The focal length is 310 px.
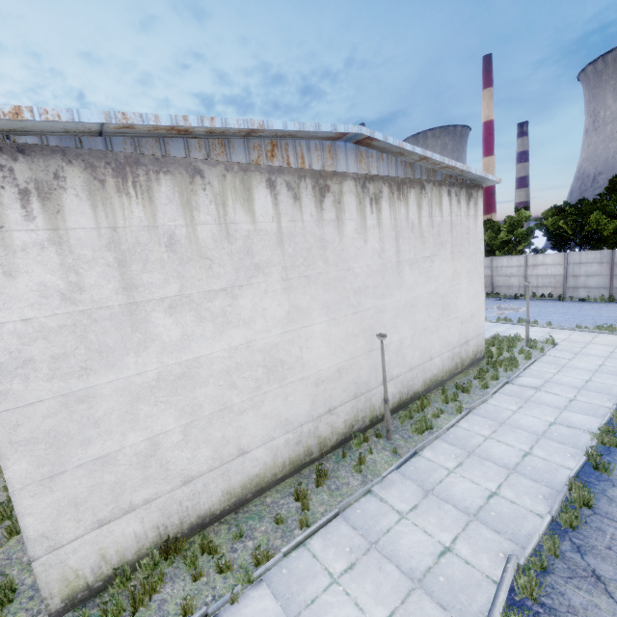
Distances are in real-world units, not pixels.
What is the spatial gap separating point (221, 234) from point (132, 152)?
2.11 meters

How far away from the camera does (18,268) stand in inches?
191

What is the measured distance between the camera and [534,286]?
2691 centimetres

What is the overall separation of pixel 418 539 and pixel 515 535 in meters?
1.85

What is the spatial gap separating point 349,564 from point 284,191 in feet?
26.4

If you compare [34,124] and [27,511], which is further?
[27,511]

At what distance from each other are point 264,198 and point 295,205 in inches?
34.7

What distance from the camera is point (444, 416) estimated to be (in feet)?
34.0

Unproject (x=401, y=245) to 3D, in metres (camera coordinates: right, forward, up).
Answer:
(3.15, 10.46, 2.14)

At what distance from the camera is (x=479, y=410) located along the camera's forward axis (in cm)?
1052

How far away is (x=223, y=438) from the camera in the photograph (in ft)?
23.3

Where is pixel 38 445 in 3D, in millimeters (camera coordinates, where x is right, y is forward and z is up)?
(-4499, 5133, -2286)

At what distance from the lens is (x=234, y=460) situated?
7305 mm

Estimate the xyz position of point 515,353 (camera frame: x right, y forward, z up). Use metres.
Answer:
(10.13, 15.11, -2.20)

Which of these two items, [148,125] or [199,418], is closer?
[148,125]

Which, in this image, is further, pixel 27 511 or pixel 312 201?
pixel 312 201

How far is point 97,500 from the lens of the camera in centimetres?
570

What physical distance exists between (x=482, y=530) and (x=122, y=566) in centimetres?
716

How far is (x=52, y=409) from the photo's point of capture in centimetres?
521

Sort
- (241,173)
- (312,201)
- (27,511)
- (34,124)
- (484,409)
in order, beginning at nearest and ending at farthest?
(34,124), (27,511), (241,173), (312,201), (484,409)

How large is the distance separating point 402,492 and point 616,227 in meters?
29.3

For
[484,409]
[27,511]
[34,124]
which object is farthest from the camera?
[484,409]

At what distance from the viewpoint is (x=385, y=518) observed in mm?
6754
